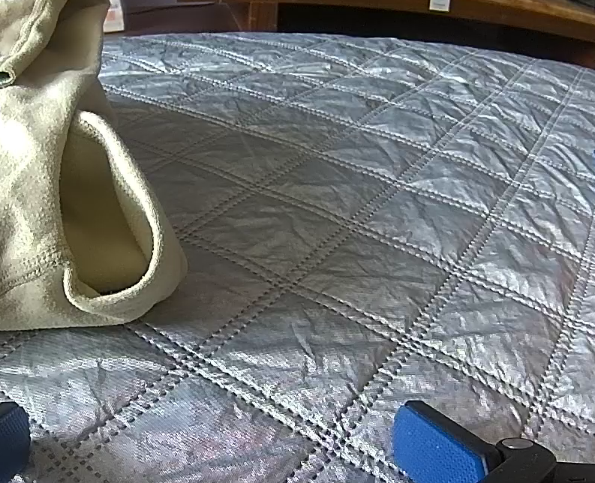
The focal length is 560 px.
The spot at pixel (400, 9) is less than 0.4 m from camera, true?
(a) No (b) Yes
a
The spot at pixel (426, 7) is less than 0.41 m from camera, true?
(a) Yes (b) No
b
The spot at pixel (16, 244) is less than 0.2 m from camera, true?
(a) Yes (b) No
a
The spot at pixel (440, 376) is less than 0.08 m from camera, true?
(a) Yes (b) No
b
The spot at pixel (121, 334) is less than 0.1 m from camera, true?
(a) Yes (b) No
b
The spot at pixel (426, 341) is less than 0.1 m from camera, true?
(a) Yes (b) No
b
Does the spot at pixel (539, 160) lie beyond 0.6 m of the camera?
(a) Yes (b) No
b
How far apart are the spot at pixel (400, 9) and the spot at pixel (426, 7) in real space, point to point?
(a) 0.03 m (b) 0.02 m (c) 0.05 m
c
